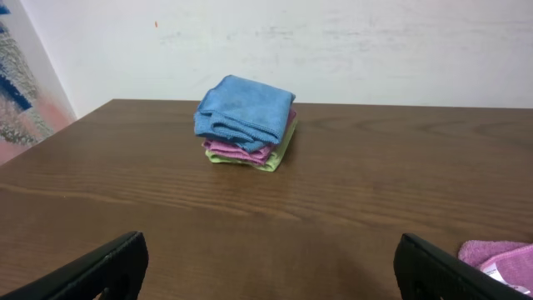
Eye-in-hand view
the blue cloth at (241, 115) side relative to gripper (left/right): left
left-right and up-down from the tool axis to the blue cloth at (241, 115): left by 1 inch; down by 2 inches
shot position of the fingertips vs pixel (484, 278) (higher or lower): higher
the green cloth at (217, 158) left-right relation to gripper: left
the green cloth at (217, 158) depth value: 17 inches
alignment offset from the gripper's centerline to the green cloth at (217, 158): left by 3 inches; down by 5 inches
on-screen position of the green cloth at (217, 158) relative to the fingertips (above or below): above
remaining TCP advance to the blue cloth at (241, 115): 11 inches
